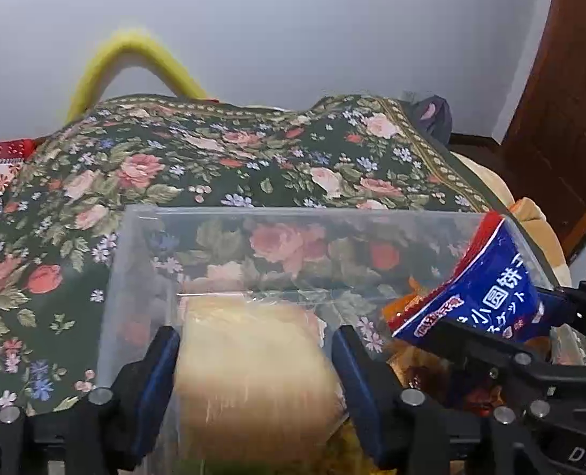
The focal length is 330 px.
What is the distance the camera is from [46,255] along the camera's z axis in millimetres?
203

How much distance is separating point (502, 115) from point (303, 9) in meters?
1.494

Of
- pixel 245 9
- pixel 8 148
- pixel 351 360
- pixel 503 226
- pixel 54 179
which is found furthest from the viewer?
pixel 245 9

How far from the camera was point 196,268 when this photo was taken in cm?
18.7

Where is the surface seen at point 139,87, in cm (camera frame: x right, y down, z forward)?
(-56.7, -58.3, 106.3)

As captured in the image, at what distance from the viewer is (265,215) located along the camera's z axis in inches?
6.40

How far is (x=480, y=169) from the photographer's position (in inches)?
16.14

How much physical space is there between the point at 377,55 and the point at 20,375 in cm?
155.4

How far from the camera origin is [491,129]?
6.003ft

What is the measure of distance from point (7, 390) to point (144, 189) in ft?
0.639

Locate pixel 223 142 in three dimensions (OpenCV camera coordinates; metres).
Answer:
(-0.094, -0.132, 0.434)

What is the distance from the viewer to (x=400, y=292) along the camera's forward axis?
9.26 inches

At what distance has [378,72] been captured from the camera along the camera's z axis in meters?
1.344

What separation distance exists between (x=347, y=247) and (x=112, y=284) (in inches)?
5.16

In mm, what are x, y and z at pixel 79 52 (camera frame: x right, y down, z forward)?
(-746, -688, 862)

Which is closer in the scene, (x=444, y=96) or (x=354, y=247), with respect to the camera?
(x=354, y=247)

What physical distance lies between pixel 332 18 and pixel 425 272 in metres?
1.245

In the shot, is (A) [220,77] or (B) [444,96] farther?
(B) [444,96]

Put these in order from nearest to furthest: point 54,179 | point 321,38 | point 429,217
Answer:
point 429,217, point 54,179, point 321,38

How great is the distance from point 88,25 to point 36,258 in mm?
1103

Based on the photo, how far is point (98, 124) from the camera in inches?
14.86

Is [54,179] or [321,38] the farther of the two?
[321,38]

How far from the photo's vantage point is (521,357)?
0.093 meters
